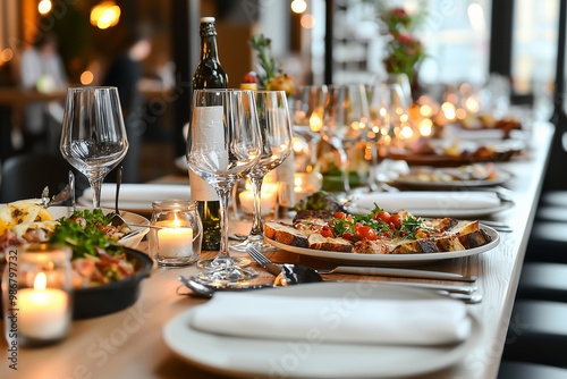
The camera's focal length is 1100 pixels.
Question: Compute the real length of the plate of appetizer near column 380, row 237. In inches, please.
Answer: 10.0 inches

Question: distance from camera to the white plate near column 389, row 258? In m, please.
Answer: 1.136 meters

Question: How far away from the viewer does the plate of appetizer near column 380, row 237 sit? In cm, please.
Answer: 120.9 centimeters

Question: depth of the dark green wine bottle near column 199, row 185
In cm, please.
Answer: 126.9 centimeters

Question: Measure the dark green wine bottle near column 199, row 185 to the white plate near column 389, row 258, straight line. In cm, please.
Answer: 25.7 centimeters

